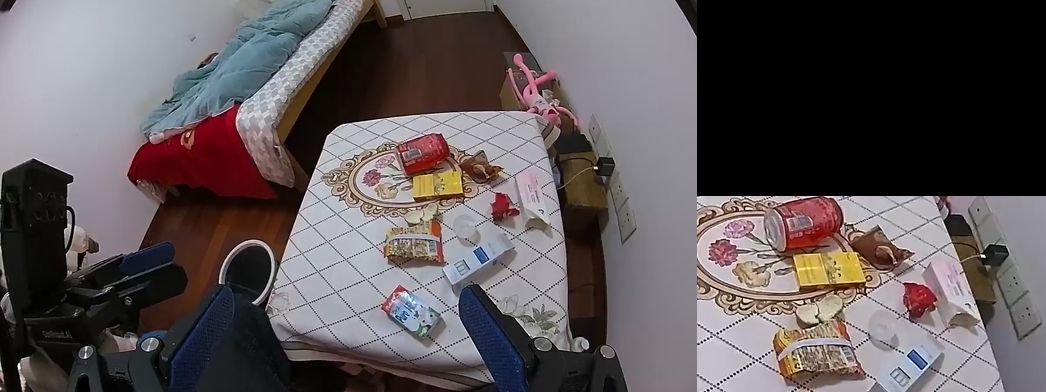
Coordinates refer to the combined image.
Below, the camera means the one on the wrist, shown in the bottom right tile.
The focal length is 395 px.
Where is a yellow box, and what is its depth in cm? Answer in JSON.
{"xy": [830, 270], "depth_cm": 54.4}
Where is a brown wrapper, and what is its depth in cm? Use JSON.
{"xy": [880, 245], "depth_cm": 58.1}
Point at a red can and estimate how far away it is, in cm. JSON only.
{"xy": [805, 223], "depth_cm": 52.2}
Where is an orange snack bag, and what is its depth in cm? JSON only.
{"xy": [817, 351], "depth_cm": 45.2}
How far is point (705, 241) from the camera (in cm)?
51.3
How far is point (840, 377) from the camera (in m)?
0.48
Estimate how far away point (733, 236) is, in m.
0.54
